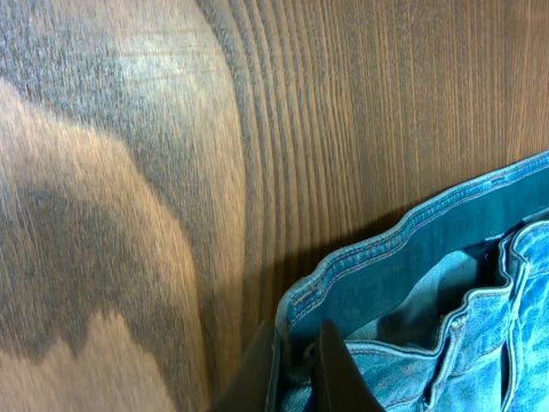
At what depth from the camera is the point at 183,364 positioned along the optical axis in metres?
0.156

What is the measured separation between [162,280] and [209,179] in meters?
0.044

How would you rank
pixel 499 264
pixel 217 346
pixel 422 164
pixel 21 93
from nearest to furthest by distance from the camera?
pixel 21 93
pixel 217 346
pixel 422 164
pixel 499 264

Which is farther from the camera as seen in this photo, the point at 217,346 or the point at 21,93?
the point at 217,346

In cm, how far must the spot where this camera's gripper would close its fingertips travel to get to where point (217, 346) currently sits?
7.7

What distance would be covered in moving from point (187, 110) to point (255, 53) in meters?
0.036

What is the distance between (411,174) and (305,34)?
8.7 centimetres

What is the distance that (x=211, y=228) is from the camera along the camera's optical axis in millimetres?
152

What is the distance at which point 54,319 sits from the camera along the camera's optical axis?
135 mm

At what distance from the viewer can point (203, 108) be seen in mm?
144

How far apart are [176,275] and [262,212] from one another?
0.043 meters

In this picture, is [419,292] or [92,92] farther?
[419,292]

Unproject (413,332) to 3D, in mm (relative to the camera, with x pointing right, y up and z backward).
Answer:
(76, -69, -196)

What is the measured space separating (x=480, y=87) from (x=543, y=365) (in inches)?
8.09

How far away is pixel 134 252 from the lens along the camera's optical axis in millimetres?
142

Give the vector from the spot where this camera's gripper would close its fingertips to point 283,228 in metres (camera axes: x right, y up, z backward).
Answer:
(-0.002, 0.024, -0.070)

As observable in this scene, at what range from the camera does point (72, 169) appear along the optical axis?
0.130 metres

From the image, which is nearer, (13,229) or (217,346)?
(13,229)

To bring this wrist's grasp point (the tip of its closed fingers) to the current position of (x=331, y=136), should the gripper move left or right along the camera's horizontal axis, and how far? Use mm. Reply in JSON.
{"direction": "right", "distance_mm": 20}

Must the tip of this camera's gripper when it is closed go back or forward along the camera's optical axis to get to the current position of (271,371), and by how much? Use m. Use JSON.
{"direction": "back", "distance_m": 0.022}

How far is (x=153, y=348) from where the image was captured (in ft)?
0.493

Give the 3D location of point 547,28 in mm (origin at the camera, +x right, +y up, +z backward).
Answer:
(170, 111, -217)

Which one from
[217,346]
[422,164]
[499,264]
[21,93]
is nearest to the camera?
[21,93]

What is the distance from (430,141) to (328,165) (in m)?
0.064

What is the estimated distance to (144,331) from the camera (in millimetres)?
148

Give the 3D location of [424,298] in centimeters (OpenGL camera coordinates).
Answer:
(8.3, -5.1, -19.9)

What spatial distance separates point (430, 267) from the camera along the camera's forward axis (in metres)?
0.198
